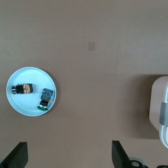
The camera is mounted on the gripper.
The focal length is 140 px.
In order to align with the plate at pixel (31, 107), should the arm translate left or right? With the gripper as reference, the plate at pixel (31, 107) sits to the left.
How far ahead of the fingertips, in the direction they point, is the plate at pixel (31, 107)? The forward distance from the fingertips along the gripper's axis to the plate at pixel (31, 107) is 38 centimetres.
